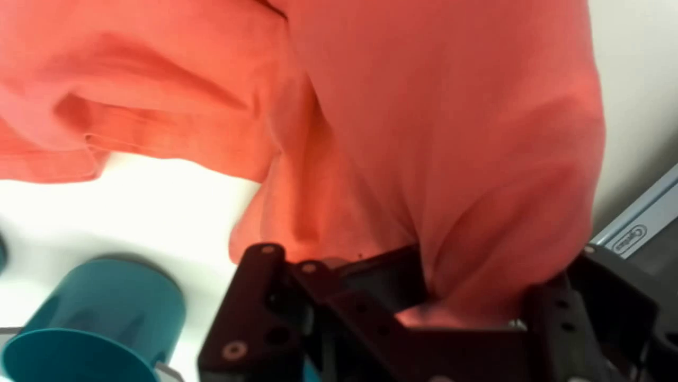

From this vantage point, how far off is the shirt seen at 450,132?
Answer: Roughly 5.0 in.
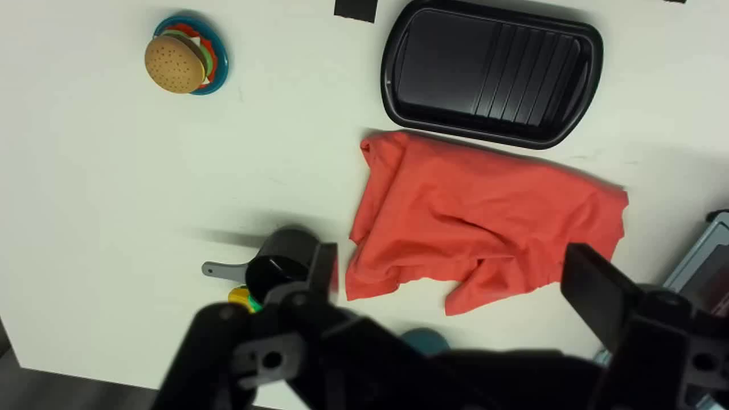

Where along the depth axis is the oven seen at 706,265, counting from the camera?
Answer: Roughly 22.8 in.
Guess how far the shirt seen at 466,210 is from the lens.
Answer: Roughly 24.1 in.
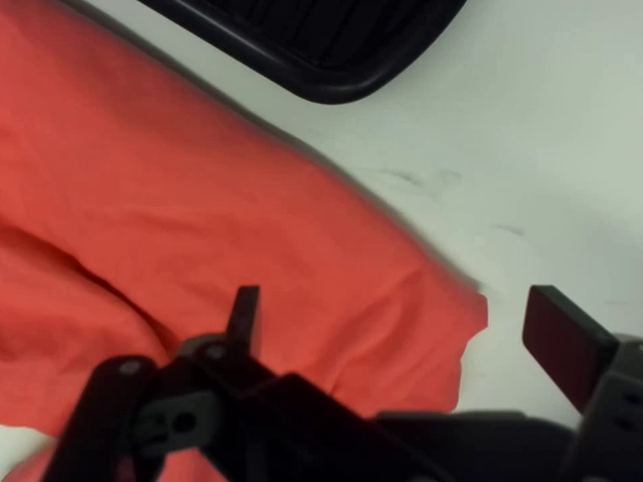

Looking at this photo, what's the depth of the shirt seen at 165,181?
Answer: Roughly 9.3 in.
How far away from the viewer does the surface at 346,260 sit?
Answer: Roughly 10.5 in.
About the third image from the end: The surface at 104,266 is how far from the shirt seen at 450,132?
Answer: Roughly 12.7 in.
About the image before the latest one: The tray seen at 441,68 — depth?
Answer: Roughly 20.5 in.
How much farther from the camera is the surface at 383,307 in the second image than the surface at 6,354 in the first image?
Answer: 18.0 in.
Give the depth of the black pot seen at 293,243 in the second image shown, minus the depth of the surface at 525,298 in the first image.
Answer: 21.0 in.
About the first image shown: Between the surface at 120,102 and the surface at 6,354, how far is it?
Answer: Roughly 8.5 in.
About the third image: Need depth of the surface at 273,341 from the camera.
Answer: Roughly 10.9 in.
